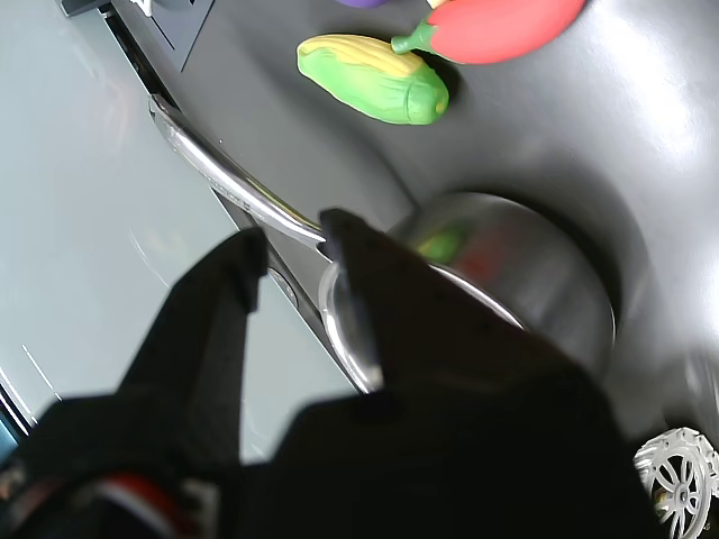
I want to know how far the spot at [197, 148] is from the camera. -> Around 33.6 centimeters.
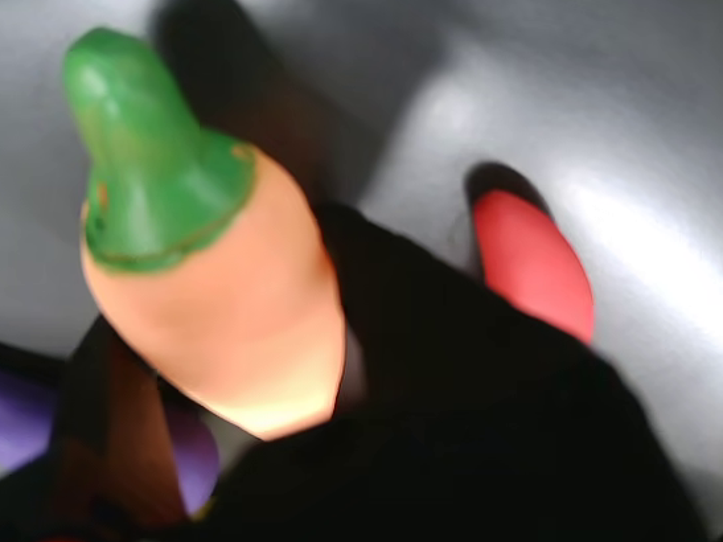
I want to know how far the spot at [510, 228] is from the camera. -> Around 11.4 centimeters.
